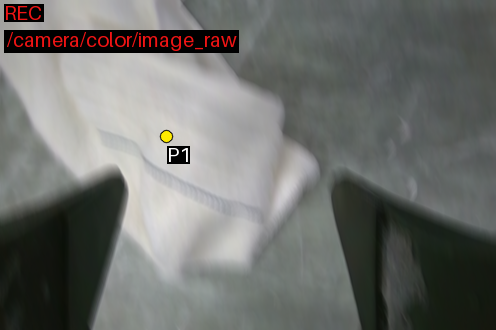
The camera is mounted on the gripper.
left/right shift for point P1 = 4.1 centimeters to the left.
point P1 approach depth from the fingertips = 6.1 centimeters.
